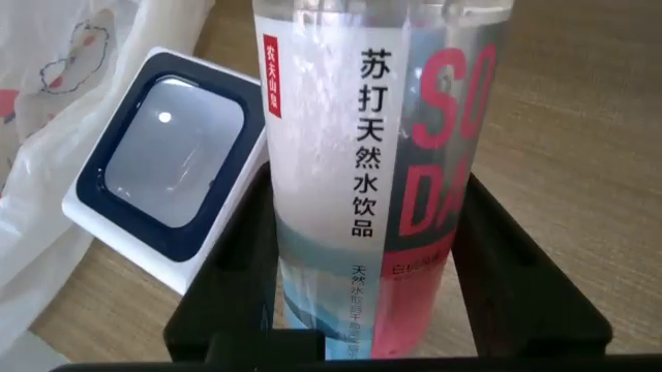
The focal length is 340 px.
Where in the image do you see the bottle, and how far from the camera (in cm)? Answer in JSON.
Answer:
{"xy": [372, 155], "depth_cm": 7.1}

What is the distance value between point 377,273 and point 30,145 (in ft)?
0.701

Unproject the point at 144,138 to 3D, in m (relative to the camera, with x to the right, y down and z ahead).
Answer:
(-0.088, -0.022, 0.160)

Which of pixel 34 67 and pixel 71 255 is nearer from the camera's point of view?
pixel 71 255

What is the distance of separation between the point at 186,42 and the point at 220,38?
0.033 m

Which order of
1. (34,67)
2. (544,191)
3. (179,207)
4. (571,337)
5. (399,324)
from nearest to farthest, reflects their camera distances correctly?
1. (571,337)
2. (399,324)
3. (179,207)
4. (544,191)
5. (34,67)

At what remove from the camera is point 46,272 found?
7.70 inches

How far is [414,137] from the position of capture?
0.228ft

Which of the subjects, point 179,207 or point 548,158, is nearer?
point 179,207

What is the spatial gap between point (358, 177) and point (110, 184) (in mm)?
144

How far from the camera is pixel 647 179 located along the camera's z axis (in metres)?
0.173

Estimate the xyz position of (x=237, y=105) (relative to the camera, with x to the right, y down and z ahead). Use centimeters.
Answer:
(-4.2, -3.6, 15.4)

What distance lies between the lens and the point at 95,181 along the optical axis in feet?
0.546

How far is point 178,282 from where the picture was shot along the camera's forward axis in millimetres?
139

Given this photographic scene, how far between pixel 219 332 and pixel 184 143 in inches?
4.33

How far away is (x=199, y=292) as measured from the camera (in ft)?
0.240

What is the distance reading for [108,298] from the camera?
209 mm

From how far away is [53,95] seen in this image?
27.7 centimetres
